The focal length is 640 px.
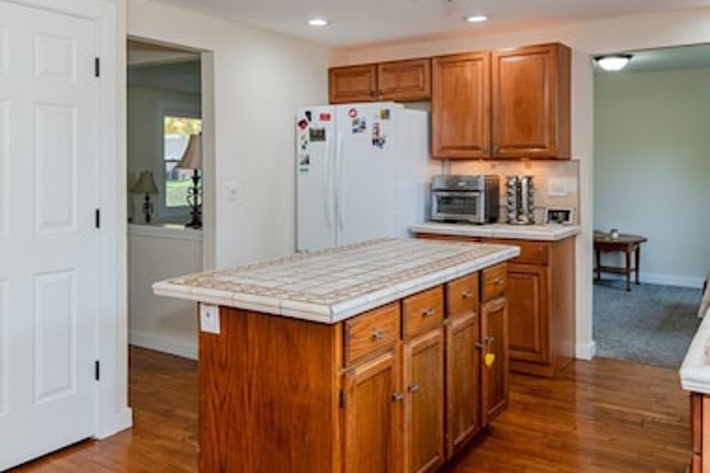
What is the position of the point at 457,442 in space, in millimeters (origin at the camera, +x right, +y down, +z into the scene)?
(439, 873, 2849)

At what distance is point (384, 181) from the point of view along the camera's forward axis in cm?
431

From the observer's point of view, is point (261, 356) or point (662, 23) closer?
point (261, 356)

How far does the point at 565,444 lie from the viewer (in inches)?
125

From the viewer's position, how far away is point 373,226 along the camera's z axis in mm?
4385

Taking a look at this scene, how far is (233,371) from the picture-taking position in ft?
7.41

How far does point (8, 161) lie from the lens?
2751 mm

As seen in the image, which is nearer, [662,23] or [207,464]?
[207,464]

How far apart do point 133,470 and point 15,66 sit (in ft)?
6.07

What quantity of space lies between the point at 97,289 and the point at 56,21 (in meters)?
1.29

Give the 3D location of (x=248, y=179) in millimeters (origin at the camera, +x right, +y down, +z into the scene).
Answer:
(-733, -399, 4393)

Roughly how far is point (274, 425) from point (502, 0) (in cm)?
272

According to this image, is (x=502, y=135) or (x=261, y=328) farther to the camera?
(x=502, y=135)

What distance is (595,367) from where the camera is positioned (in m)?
4.33

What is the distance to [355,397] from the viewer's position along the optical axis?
2135mm

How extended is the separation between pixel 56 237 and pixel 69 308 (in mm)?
347

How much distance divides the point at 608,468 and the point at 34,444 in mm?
2554

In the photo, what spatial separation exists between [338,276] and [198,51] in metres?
2.30

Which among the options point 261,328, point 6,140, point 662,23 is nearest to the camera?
point 261,328

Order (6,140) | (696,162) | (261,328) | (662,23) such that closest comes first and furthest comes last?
1. (261,328)
2. (6,140)
3. (662,23)
4. (696,162)

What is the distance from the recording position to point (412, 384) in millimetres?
2449

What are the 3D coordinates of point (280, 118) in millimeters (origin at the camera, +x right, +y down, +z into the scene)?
(-547, -872, 4626)

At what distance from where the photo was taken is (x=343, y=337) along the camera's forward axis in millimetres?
2060
